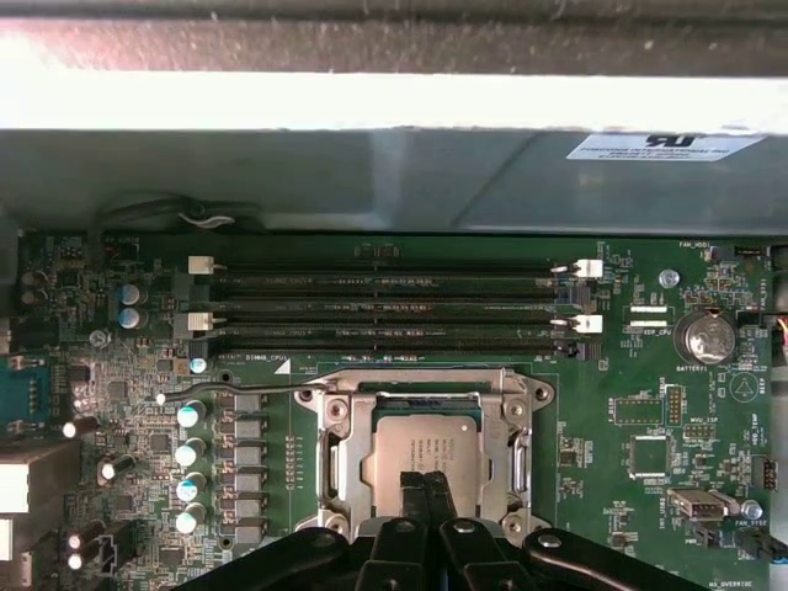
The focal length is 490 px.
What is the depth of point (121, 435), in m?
0.19
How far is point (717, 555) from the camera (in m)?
0.20
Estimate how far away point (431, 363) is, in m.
0.19
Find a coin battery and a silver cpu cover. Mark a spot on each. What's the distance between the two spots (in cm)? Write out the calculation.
Coin battery: pixel (712, 334), depth ~ 19.1 cm
Silver cpu cover: pixel (347, 458), depth ~ 18.5 cm
Difference in the image plane ~ 15.1 cm
Depth difference = 19.1 - 18.5 = 0.6 cm
Total distance = sqrt(difference in the image plane**2 + depth difference**2) = sqrt(15.1**2 + 0.6**2) = 15.1 cm
